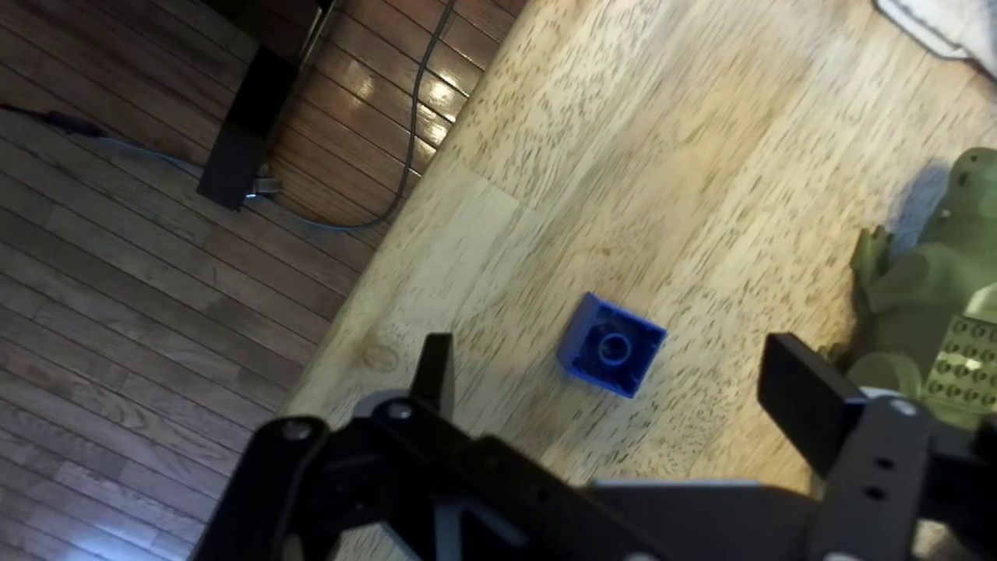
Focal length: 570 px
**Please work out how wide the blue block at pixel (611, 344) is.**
approximately 4 cm

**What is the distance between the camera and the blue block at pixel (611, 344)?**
approximately 24 cm

